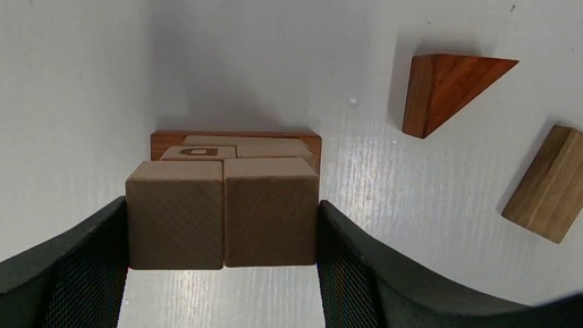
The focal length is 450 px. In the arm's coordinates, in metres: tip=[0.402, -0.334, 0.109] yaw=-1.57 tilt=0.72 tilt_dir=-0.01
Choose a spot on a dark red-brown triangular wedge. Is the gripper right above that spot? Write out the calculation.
Dark red-brown triangular wedge: at (445, 81)
Going straight down, the gripper lands at: (223, 207)
Error right in the image ≈ 0.105 m
Error up in the image ≈ 0.043 m
Image right, in the arm's axes = (cos(yaw), sin(yaw)) = (cos(-1.57), sin(-1.57)) = (0.001, -1.000)
Image up, in the arm's axes = (-sin(yaw), cos(yaw)) = (1.000, 0.001)
Move = error right × image right + error up × image up = 0.105 × (0.001, -1.000) + 0.043 × (1.000, 0.001) = (0.043, -0.105) m
Target = tip + move = (0.402, -0.334) + (0.043, -0.105) = (0.445, -0.439) m
Distance to move = √(0.043² + (-0.105)²) = 0.113 m
Lined up (within 0.02 m)? 0.113 ≥ 0.02, so no
